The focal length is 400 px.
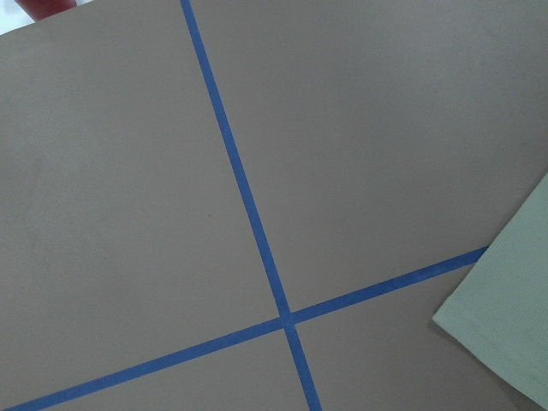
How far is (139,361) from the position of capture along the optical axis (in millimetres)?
351

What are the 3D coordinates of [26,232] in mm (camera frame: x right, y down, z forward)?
(-243, 24, 391)

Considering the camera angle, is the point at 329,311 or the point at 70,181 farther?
the point at 70,181

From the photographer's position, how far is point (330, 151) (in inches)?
14.91

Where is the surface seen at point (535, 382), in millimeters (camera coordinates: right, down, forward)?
(208, 139, 314)

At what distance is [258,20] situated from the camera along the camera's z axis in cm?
42.1

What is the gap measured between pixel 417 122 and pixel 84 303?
0.354 m

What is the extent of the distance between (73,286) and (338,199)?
0.856 feet

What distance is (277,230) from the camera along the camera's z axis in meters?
0.366

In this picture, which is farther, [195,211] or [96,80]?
[96,80]

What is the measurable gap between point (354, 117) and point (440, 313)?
19.3 cm

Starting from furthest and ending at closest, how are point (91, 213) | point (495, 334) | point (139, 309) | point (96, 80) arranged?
point (96, 80), point (91, 213), point (139, 309), point (495, 334)

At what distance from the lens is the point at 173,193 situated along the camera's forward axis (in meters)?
0.385

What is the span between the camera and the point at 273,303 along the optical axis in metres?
0.351

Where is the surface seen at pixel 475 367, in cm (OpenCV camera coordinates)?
(16.4, 13.0, 32.3)

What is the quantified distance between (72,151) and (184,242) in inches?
6.12

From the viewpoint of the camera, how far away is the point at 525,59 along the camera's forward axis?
1.249ft

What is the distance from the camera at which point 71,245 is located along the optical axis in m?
0.383

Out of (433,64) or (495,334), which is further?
(433,64)

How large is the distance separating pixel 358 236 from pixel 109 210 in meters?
0.239

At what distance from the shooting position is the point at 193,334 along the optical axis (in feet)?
1.154

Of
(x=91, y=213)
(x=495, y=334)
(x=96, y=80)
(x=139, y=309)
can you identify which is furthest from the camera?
(x=96, y=80)

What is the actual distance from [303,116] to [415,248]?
162 mm
